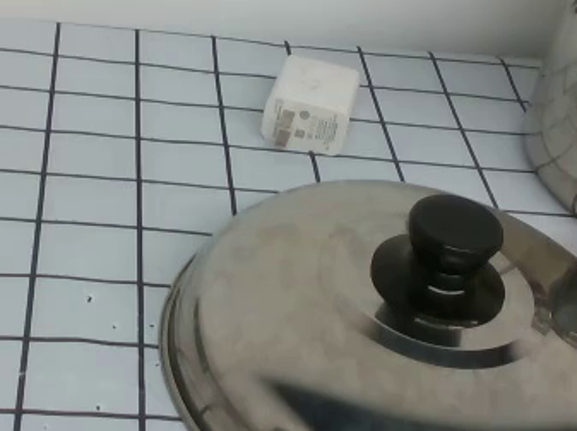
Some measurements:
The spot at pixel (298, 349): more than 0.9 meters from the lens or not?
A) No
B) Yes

A)

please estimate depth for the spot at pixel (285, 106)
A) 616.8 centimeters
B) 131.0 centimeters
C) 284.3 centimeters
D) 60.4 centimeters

D)

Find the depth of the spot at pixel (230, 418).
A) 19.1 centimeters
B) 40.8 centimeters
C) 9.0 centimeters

B)

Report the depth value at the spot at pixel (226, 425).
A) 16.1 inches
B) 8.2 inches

A)

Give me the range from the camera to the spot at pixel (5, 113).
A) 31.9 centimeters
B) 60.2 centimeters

B)

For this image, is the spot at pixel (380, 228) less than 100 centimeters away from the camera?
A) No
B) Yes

B)

